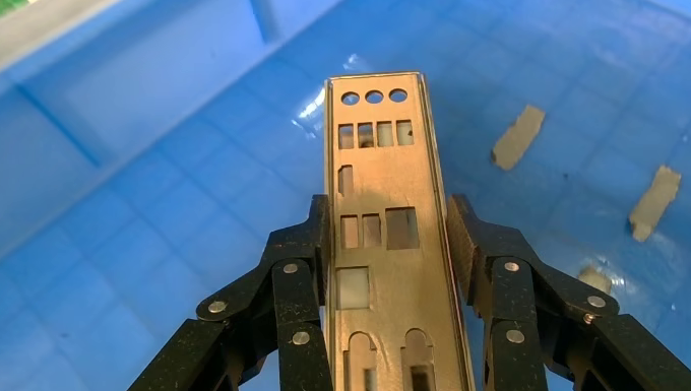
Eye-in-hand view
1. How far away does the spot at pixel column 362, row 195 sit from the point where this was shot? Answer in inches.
6.7 inches
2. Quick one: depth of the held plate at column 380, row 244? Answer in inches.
6.3 inches
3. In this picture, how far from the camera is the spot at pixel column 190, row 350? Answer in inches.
3.7 inches
